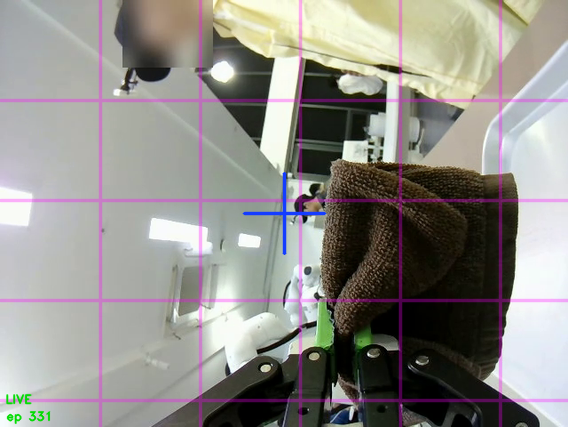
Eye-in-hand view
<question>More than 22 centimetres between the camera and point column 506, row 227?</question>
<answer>No.</answer>
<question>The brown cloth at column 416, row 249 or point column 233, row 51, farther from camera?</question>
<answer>Point column 233, row 51.</answer>
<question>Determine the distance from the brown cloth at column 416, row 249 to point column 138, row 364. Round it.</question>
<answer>About 281 centimetres.</answer>
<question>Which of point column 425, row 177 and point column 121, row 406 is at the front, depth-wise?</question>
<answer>Point column 425, row 177.</answer>
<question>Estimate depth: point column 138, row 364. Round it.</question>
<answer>About 236 centimetres.</answer>
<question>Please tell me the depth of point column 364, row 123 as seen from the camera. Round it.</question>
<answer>About 610 centimetres.</answer>
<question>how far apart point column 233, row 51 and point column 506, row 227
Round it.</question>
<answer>About 716 centimetres.</answer>
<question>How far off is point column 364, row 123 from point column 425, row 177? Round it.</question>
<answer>About 650 centimetres.</answer>
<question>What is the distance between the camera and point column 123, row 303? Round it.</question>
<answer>About 221 centimetres.</answer>
